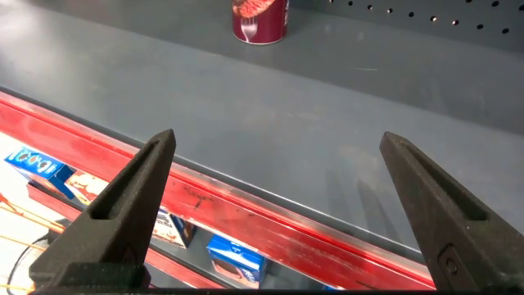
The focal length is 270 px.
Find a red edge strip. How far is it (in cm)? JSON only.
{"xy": [246, 221], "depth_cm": 16.9}
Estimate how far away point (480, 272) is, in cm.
6.6
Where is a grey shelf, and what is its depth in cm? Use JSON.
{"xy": [310, 106], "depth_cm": 21.0}
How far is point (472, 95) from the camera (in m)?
0.213
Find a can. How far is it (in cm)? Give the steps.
Position in the image: (260, 18)
Opposite edges: (232, 22), (286, 22)
Apparent size = 286 - 232 = 54 px
Real size ≈ 5.5 cm
Depth = focal length × real size / apparent size = 270 × 5.5 / 54 = 27.5 cm
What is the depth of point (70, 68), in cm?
24.4
